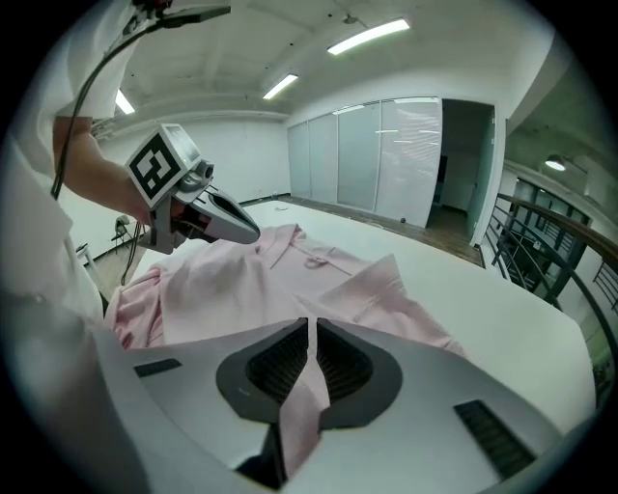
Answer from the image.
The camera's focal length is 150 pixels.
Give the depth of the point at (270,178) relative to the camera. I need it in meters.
I'd say 4.507 meters.

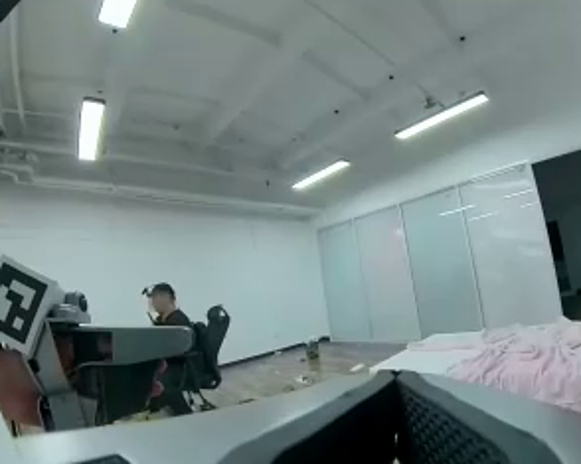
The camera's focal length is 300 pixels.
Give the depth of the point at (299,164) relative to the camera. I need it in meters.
I'd say 6.040 meters.

